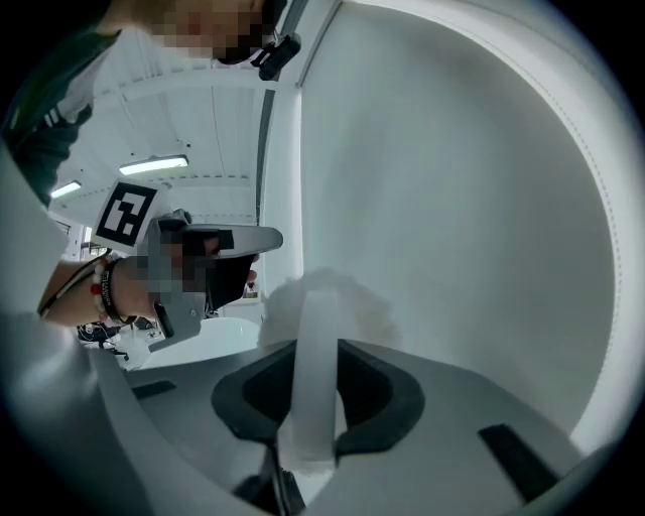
### how far away is the spot at pixel column 286, row 141 from the spot at pixel column 239, row 220
(Unit: feet) Format: JSON
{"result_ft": 11.3}

### Taking 4ft as the threshold, is the spot at pixel column 233, row 179 beyond it from the camera? Format: JSON
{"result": true}

### Does the spot at pixel column 246, row 148 appear deeper in the image than the spot at pixel column 286, row 141? Format: JSON
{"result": true}

### Estimate how far from the lens the spot at pixel column 229, row 143 is. (Unit: feet) Format: JSON
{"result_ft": 4.8}

### Which is closer: the spot at pixel column 239, row 220, the spot at pixel column 238, row 236? Format: JSON
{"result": "spot at pixel column 238, row 236"}

### What's the z-distance of the spot at pixel column 466, row 265 from the camera in feet? Format: JSON
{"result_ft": 0.4}

